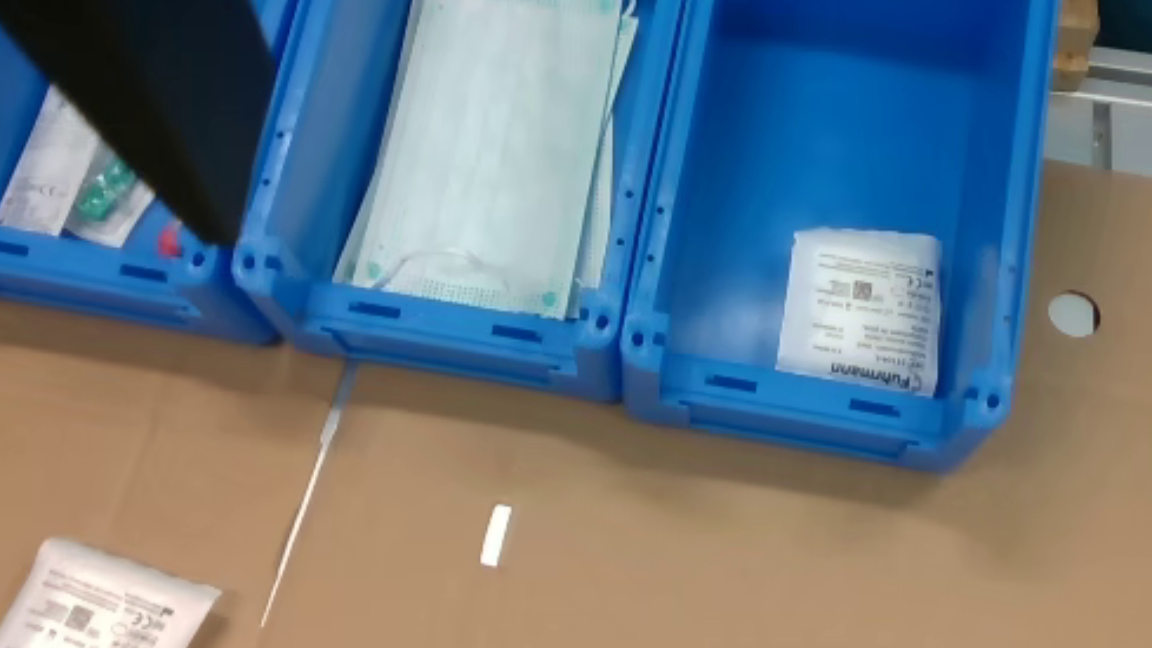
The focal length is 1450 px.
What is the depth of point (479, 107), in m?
0.681
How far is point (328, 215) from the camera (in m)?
0.627
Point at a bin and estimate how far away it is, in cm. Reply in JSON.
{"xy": [863, 69], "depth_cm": 72.9}
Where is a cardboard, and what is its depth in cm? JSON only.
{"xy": [712, 618], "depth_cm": 60.6}
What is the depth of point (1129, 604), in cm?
62.0
